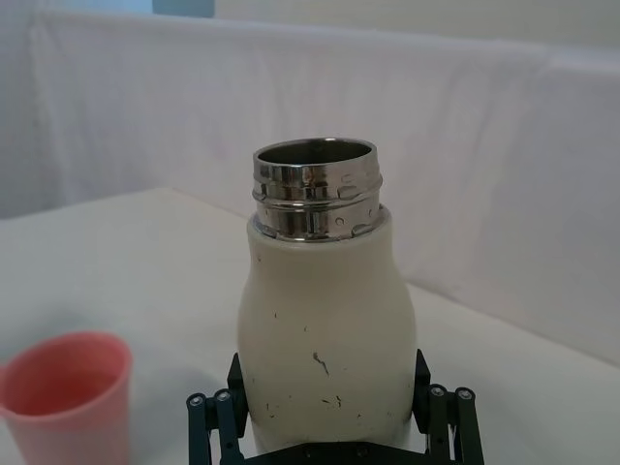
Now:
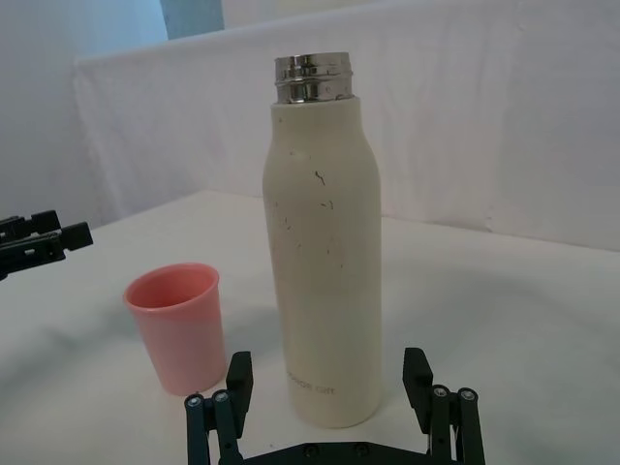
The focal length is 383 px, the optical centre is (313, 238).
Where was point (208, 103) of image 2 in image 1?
[181, 94]
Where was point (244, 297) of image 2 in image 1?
[173, 351]
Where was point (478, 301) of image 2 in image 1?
hidden
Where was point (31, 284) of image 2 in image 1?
out of view
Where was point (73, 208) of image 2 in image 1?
[9, 175]
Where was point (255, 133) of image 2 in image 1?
[227, 139]
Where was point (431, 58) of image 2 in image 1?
[432, 108]
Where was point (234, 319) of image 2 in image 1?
[154, 383]
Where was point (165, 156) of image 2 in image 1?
[124, 139]
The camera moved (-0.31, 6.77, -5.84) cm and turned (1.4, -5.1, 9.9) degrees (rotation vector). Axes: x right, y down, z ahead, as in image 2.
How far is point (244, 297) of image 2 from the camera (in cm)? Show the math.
Same point in image 1: (173, 351)
Lens distortion: small
With the camera's turn undone = (173, 351) rotated by (-1.4, 5.1, -9.9) degrees = (231, 377)
Parallax in y = 377 - 297 = 80 px
Pixels from centre = 377 - 238 = 139 px
Depth = (focal length * move down - pixels from centre * move ahead) / parallax = (383 * 6.77 - 139 * (-5.84)) / 80 = (2592.91 - (-811.76)) / 80 = 3404.67 / 80 = 42.6 cm
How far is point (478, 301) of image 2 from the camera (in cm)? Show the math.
Same point in image 1: hidden, so can't triangulate
Depth by eye ~ 37.4 cm
